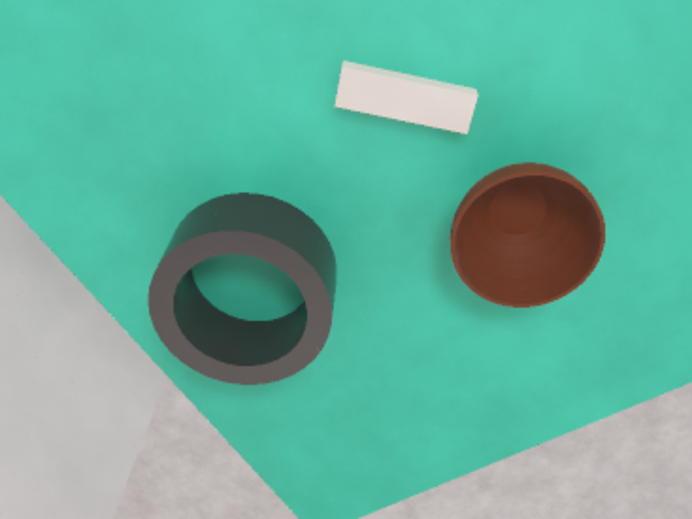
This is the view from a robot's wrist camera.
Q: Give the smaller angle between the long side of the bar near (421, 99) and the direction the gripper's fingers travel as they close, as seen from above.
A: 13°
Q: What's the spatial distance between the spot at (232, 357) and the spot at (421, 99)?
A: 18.7 centimetres
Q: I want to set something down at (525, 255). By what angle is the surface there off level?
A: 44°
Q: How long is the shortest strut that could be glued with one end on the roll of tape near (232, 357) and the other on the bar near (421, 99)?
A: 6.8 centimetres
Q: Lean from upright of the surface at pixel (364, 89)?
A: 90°
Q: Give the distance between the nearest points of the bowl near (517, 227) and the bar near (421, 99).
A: 2.5 centimetres
